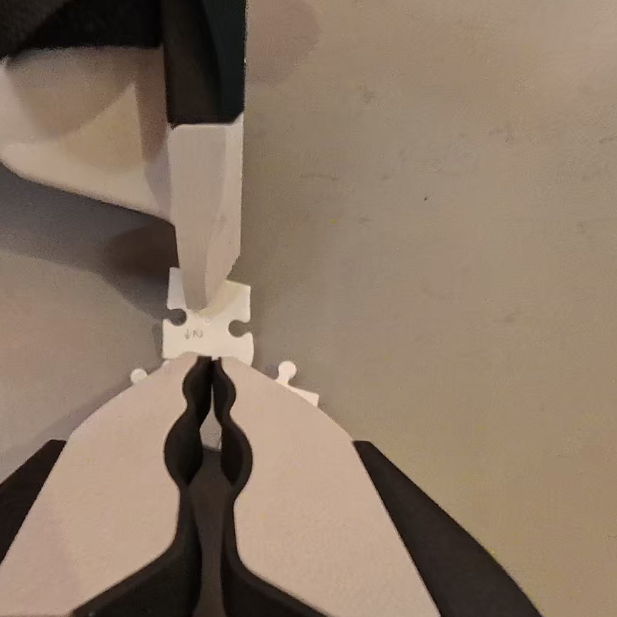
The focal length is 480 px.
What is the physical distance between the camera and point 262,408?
10.2 centimetres

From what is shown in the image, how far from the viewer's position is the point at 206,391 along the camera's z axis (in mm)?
119

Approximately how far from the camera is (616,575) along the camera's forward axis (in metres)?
0.165

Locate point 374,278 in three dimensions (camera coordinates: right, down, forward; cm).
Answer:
(2.2, -0.8, 18.1)

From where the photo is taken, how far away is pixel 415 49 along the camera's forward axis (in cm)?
22.4

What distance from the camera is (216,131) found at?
104 mm

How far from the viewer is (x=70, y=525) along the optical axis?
0.213 feet

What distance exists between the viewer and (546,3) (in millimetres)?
251

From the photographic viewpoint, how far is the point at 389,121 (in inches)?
8.19

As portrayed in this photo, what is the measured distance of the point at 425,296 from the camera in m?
0.184

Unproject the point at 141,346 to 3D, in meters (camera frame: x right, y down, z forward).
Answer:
(-0.054, 0.013, 0.149)

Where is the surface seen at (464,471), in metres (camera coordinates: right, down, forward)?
(0.051, 0.056, 0.164)

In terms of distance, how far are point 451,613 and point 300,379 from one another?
0.101 m
